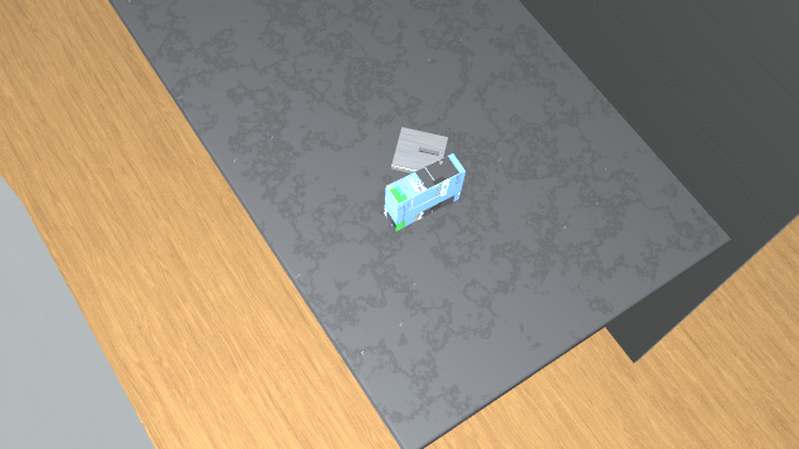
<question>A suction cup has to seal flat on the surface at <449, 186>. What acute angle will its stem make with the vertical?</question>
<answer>89°</answer>
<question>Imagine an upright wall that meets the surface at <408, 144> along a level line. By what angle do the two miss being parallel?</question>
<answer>90°</answer>
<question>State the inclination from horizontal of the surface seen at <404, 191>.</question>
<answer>1°</answer>
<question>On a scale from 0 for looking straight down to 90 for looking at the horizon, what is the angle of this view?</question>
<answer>26°</answer>
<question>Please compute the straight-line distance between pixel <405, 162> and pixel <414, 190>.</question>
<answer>10 cm</answer>
